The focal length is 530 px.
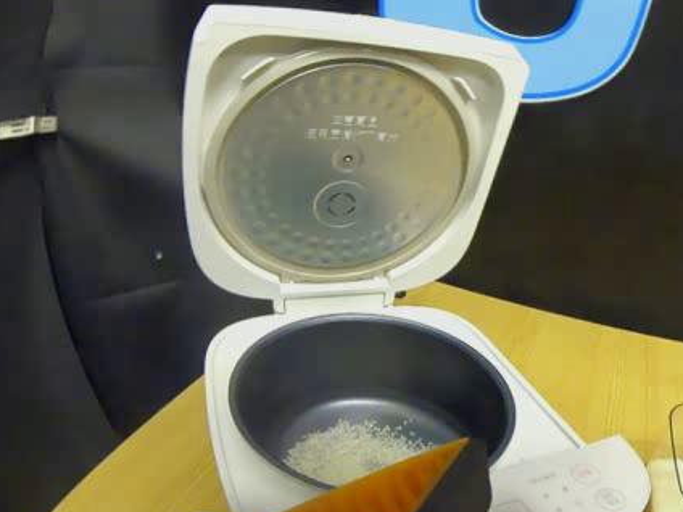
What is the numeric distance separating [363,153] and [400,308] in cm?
16.1

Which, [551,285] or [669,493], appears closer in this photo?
[669,493]

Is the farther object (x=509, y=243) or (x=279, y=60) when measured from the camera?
(x=509, y=243)

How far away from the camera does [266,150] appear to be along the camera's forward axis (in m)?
0.351

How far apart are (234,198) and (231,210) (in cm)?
1.0

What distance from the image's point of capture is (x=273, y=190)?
375mm

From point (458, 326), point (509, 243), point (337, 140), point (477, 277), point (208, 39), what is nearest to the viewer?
point (208, 39)

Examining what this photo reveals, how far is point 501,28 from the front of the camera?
46.1 centimetres

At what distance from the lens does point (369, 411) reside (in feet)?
1.501

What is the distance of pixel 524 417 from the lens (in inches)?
12.93

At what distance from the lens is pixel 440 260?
0.443 metres

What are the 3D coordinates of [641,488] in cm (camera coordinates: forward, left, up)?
(21.6, -14.0, -14.6)

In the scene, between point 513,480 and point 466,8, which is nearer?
point 513,480

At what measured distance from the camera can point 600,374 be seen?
1.894 feet

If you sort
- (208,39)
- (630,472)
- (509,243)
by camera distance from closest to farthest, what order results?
(630,472)
(208,39)
(509,243)

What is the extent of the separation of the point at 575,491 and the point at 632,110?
422mm

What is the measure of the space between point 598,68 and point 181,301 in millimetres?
729

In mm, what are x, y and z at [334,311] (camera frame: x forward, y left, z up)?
(444, 8, -52)

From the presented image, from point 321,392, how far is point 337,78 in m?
0.287

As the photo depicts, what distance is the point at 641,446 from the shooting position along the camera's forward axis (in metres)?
0.458

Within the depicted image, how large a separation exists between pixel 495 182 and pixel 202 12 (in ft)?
1.595

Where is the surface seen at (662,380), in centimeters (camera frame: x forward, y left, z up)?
(55.1, -39.2, -19.4)

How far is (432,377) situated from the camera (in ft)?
1.412
